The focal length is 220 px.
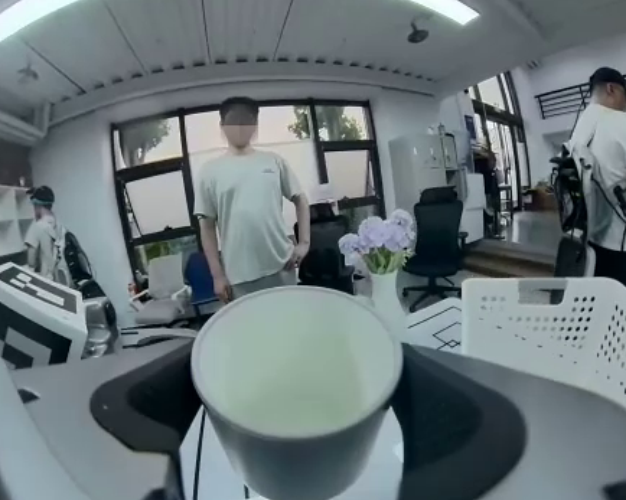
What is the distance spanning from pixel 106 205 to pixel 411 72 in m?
4.39

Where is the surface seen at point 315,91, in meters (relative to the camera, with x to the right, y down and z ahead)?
(0.049, -2.070, 2.450)

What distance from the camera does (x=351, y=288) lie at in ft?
5.41

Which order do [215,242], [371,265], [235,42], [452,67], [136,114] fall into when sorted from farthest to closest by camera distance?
[452,67] → [136,114] → [235,42] → [215,242] → [371,265]

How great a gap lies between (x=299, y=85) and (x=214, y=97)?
106.3 cm

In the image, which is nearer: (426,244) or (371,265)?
(371,265)

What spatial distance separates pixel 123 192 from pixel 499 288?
3.24m

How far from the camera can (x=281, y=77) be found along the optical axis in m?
2.10

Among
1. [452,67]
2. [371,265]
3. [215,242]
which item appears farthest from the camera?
[452,67]

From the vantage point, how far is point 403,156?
2542 mm

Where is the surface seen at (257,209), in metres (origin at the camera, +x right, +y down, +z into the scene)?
(-0.261, -0.190, 0.991)

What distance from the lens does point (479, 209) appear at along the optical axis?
9.179 ft

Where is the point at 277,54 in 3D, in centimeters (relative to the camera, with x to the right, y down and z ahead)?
(-37.0, -218.8, 188.9)

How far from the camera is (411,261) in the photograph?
6.857 ft

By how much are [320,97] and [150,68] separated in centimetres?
213.8

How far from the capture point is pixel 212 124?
230.5 centimetres

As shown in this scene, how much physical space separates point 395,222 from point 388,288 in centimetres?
13.5

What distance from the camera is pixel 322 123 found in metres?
2.74

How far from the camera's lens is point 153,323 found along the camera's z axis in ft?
5.67

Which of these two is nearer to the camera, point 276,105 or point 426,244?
point 426,244

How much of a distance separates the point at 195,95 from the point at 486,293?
3.00 metres

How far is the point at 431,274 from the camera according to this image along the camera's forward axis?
1.81m
